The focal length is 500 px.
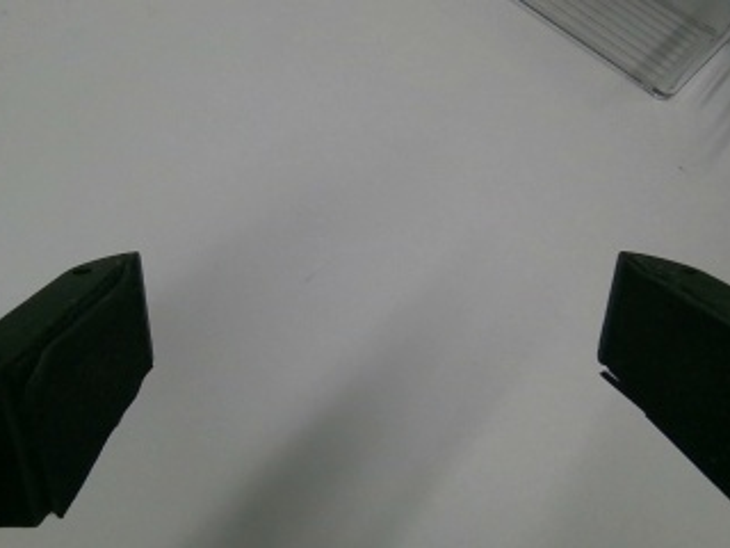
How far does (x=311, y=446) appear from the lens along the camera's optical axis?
0.514 ft

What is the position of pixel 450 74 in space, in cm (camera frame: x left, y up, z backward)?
(-4.4, 10.3, -25.8)

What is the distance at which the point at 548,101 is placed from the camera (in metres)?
0.263

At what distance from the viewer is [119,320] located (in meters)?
0.080

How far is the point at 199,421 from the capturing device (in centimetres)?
15.3

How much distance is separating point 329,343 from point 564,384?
0.290ft

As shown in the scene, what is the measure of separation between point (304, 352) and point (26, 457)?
4.50 inches

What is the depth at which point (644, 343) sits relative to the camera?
8.4 centimetres

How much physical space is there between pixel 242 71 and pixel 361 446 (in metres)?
0.174

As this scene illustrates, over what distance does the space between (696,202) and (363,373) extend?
194 millimetres

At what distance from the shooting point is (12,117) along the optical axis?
192mm

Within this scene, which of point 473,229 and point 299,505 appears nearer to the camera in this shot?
point 299,505

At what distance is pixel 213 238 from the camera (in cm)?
18.5

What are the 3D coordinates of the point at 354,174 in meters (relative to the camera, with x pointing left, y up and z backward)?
(0.005, 0.043, -0.213)

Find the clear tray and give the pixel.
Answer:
(649,35)

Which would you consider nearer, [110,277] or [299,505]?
[110,277]

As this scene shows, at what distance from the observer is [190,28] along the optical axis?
0.773 ft

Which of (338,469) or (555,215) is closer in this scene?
(338,469)
